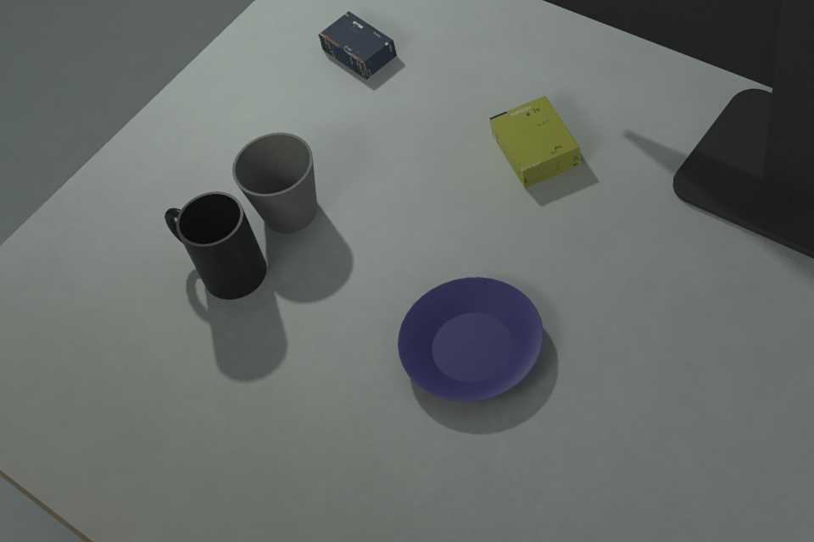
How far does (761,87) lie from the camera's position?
1.378 metres

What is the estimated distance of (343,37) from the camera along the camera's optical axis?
58.58 inches

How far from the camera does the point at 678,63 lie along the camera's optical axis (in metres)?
1.417

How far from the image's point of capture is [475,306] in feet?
4.150

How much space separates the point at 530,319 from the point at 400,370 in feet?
0.449

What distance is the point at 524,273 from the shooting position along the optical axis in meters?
1.287

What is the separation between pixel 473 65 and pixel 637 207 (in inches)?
11.08

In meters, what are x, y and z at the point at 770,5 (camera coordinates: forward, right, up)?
(1.141, 0.328, 0.240)

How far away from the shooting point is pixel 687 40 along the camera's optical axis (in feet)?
4.081

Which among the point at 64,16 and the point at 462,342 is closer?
the point at 462,342

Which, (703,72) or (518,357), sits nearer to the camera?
(518,357)

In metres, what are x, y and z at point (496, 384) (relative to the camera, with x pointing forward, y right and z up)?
(1.202, 0.085, -0.108)

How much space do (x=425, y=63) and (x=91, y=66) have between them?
142.9 cm

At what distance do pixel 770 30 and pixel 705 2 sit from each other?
0.218 ft

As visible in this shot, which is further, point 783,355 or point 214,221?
point 214,221

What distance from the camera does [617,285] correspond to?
1.261 meters

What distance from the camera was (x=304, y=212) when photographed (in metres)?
1.344
